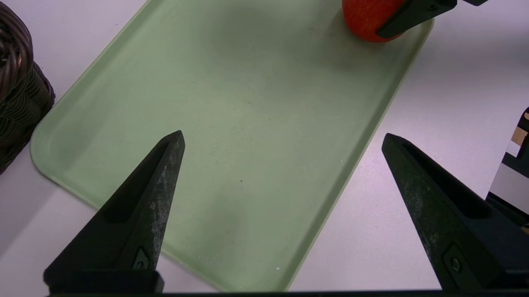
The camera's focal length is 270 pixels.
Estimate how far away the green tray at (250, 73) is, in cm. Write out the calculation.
Actual size ≈ 27.3 cm
Opposite edges: (116, 37), (352, 170)
Size in pixels = √((352 - 116)² + (170 - 37)²) = 271 px
Depth = focal length · actual size / size in pixels = 270 · 27.3 / 271 = 27.2 cm
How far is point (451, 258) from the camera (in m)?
0.079
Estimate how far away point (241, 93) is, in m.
0.274
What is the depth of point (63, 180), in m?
0.240
